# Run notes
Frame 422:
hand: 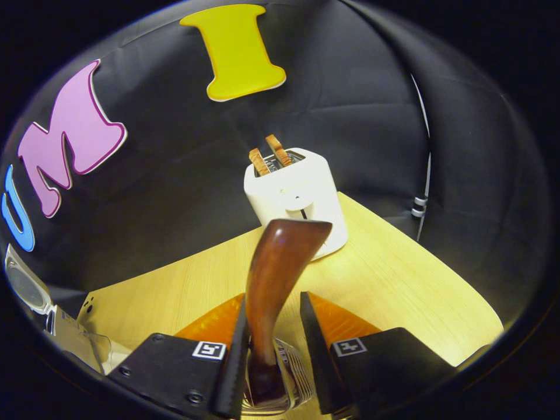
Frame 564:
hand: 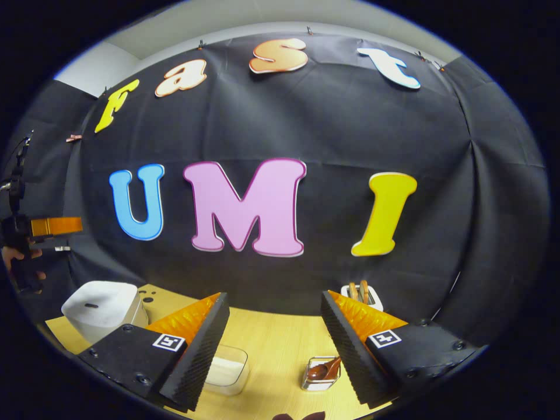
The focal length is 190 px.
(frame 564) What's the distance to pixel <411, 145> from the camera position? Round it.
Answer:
~17 in
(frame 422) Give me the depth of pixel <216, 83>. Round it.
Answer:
~10 in
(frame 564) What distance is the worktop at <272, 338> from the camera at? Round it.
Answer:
~19 in
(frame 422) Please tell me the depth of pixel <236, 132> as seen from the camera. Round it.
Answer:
~13 in
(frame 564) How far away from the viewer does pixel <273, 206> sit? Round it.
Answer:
~20 in
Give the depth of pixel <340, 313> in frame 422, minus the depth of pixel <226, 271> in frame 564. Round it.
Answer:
-19 in
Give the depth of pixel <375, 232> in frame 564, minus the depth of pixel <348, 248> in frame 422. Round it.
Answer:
9 in
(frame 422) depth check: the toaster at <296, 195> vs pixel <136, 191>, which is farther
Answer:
pixel <136, 191>
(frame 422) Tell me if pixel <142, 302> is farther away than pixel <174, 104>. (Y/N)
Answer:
Y
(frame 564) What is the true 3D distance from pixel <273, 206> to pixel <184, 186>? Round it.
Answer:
~11 in
